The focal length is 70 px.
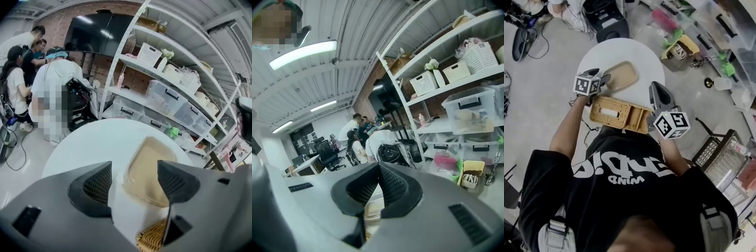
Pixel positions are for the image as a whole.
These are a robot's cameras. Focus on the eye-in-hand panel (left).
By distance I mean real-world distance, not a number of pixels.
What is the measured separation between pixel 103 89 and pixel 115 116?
81.3 centimetres

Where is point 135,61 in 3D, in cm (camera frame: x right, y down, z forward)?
(8.6, -73.0, 68.0)

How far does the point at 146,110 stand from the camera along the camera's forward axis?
1.10 meters

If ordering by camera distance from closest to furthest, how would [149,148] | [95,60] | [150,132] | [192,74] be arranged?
[149,148], [150,132], [192,74], [95,60]

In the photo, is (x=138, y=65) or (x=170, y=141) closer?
(x=170, y=141)

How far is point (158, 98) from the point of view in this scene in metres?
0.73

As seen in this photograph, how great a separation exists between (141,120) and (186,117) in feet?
2.26

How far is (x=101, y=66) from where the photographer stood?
126.4 cm

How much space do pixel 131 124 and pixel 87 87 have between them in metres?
0.44

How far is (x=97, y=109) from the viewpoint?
0.65 metres

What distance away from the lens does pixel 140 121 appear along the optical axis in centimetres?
100.3

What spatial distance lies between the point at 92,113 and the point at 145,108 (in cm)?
79.7

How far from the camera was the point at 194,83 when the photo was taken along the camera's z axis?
0.67 meters

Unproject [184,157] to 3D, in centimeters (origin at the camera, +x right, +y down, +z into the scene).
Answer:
(27.5, 15.3, 27.3)

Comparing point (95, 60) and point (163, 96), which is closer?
point (163, 96)

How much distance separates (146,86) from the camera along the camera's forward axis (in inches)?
53.69

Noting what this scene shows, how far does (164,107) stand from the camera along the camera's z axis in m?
0.77

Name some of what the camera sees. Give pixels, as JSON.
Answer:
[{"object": "tan tray", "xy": [153, 166]}]
